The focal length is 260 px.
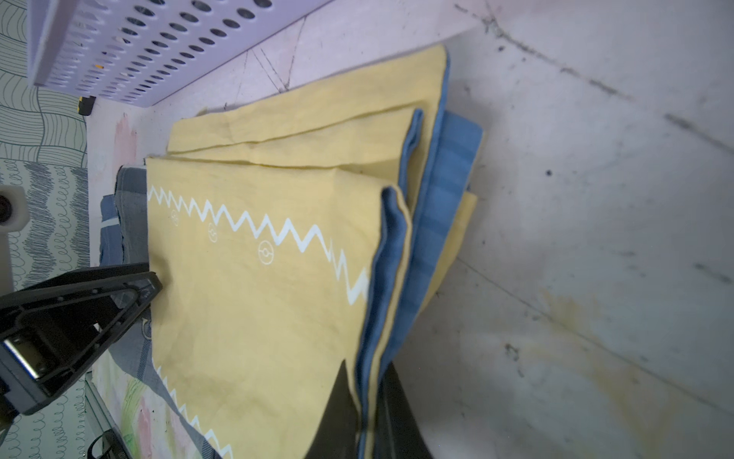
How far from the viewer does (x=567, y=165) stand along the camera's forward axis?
0.078 m

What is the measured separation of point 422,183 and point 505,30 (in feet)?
0.184

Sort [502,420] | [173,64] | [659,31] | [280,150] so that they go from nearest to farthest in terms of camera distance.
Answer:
[659,31]
[502,420]
[280,150]
[173,64]

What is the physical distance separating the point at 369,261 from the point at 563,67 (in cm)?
8.1

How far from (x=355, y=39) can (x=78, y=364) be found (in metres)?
0.258

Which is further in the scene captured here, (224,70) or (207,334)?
(224,70)

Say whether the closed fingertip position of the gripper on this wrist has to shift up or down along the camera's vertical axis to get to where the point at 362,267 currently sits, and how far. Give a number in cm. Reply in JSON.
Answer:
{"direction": "up", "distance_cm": 3.8}

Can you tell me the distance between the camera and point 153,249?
0.707ft

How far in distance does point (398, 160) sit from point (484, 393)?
8.3cm

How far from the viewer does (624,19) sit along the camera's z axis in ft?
0.231

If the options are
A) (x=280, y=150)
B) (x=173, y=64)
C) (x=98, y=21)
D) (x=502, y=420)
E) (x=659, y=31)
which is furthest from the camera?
(x=173, y=64)

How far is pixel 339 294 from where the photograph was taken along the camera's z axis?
0.310 feet

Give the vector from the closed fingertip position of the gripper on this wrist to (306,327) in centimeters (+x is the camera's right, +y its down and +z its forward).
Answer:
(-2.6, -0.8, 2.0)

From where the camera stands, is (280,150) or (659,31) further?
(280,150)

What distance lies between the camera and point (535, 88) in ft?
0.269

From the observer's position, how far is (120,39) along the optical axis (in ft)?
0.527

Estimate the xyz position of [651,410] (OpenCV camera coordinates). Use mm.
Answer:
(76, 46, 68)

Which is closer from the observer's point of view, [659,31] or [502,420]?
[659,31]

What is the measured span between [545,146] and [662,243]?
0.122 ft

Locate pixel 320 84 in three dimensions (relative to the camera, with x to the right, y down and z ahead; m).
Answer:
(-0.020, -0.061, 0.119)

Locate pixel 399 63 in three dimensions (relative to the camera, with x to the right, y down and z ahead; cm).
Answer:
(1.4, -5.6, 9.6)

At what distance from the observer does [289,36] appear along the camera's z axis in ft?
0.493

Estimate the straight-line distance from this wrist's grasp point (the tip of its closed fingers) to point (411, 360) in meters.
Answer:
0.023

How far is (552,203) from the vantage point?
8.0cm

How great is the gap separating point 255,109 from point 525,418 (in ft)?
0.588

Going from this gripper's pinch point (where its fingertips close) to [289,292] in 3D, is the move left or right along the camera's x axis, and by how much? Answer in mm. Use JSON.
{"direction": "left", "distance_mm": 35}

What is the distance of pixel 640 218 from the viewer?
0.226 feet
